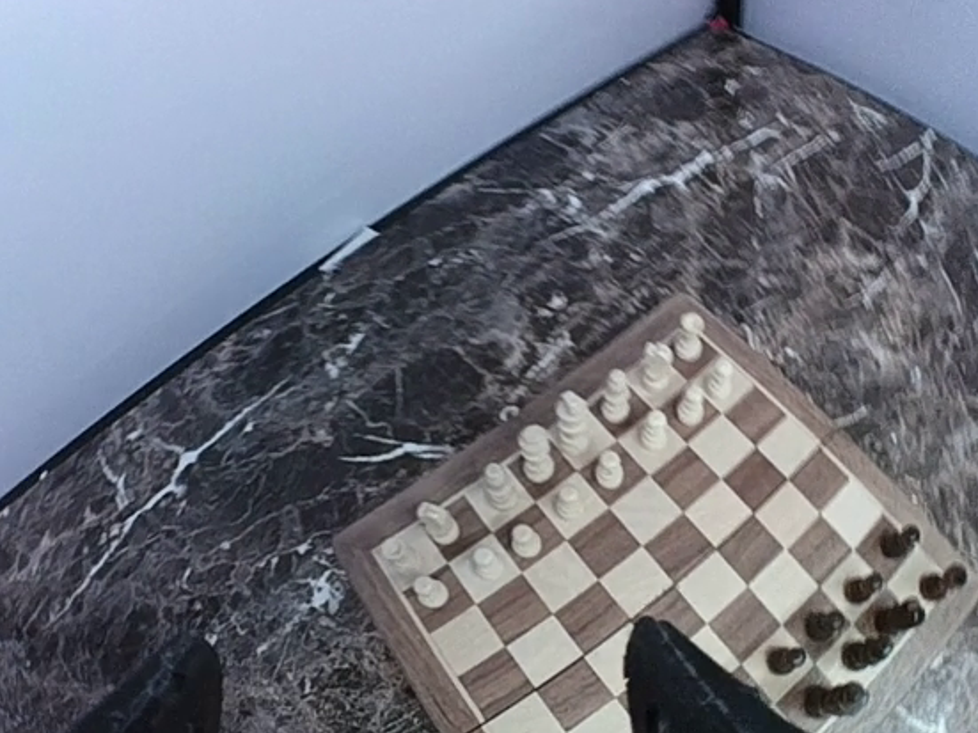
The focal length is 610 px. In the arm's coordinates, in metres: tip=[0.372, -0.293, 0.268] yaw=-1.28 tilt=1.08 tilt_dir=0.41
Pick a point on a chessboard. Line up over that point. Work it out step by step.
Chessboard: pixel (671, 485)
Spot straight below the gripper: (526, 710)
Gap right in the image ≈ 0.095 m
Gap up in the image ≈ 0.114 m
Image right, in the arm's axes = (cos(yaw), sin(yaw)) = (cos(-1.28), sin(-1.28)) = (0.287, -0.958)
Image up, in the arm's axes = (-sin(yaw), cos(yaw)) = (0.958, 0.287)
Move = gap right * image right + gap up * image up = 0.095 * (0.287, -0.958) + 0.114 * (0.958, 0.287) = (0.136, -0.058) m
Goal = tip + move = (0.372, -0.293) + (0.136, -0.058) = (0.508, -0.351) m
Length of the move = sqrt(0.136^2 + (-0.058)^2) = 0.148 m
Lined up to begin with (within 0.02 m)? 0.148 >= 0.02, so no
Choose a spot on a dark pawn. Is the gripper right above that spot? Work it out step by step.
Dark pawn: pixel (900, 542)
Spot straight below the gripper: (526, 710)
Gap right in the image ≈ 0.224 m
Gap up in the image ≈ 0.047 m
Image right, in the arm's axes = (cos(yaw), sin(yaw)) = (cos(-1.28), sin(-1.28)) = (0.287, -0.958)
Image up, in the arm's axes = (-sin(yaw), cos(yaw)) = (0.958, 0.287)
Move = gap right * image right + gap up * image up = 0.224 * (0.287, -0.958) + 0.047 * (0.958, 0.287) = (0.109, -0.201) m
Goal = tip + move = (0.372, -0.293) + (0.109, -0.201) = (0.481, -0.494) m
Length of the move = sqrt(0.109^2 + (-0.201)^2) = 0.229 m
Lined up (within 0.02 m)? 0.229 >= 0.02, so no
